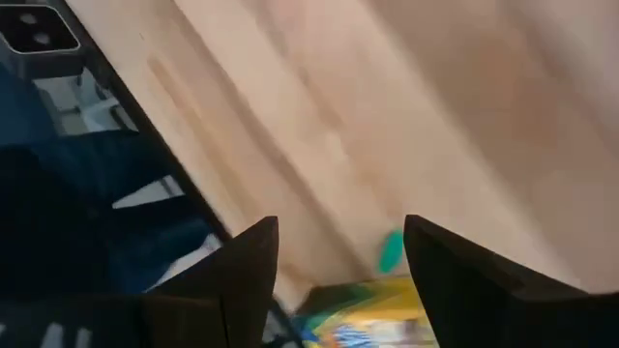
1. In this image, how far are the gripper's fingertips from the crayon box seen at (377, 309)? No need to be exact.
~9cm.
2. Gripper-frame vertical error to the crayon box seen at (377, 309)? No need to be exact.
Down 8cm.
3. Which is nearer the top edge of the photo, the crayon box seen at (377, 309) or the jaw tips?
The jaw tips.
